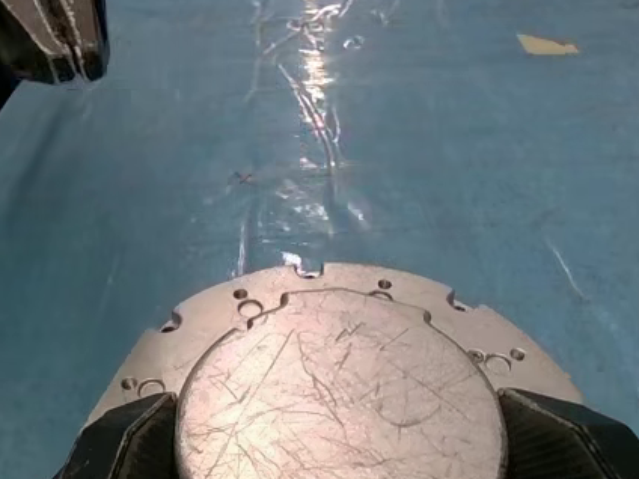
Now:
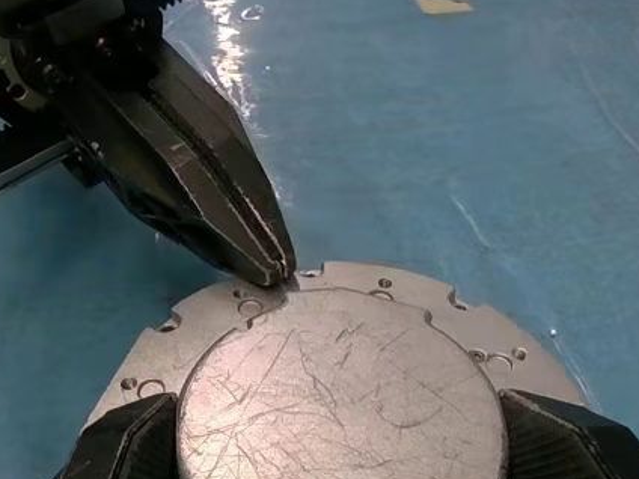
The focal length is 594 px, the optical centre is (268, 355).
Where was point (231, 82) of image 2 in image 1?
[322, 108]
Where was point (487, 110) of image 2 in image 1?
[588, 156]
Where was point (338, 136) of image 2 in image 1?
[430, 170]
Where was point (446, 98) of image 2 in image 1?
[546, 141]
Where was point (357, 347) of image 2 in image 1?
moved
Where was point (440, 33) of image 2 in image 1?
[543, 75]
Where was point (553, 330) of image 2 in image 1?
out of view
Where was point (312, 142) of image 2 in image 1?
[404, 174]
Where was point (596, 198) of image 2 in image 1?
out of view
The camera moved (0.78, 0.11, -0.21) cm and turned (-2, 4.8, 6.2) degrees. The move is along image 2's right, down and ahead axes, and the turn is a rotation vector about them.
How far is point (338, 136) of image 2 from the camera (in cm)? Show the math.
Match in image 1: (430, 170)
Lens distortion: small
Without the rotation = (430, 170) rotated by (2, -4.8, -6.2) degrees = (358, 137)
Shift in x = 358 − 338 = 20 px
Pixels from centre = 358 − 268 = 90 px
Depth = (focal length × move right − pixels from centre × move ahead) ÷ shift = (594 × 0.78 − 90 × (-0.21)) ÷ 20 = (463.32 − (-18.9)) ÷ 20 = 482.22 ÷ 20 = 24.1 cm
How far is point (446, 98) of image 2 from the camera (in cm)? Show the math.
Match in image 1: (546, 141)
Lens distortion: small
Without the rotation = (546, 141) rotated by (2, -4.8, -6.2) degrees = (466, 99)
Shift in x = 466 − 446 = 20 px
Pixels from centre = 466 − 268 = 198 px
Depth = (focal length × move right − pixels from centre × move ahead) ÷ shift = (594 × 0.78 − 198 × (-0.21)) ÷ 20 = (463.32 − (-41.58)) ÷ 20 = 504.9 ÷ 20 = 25.2 cm
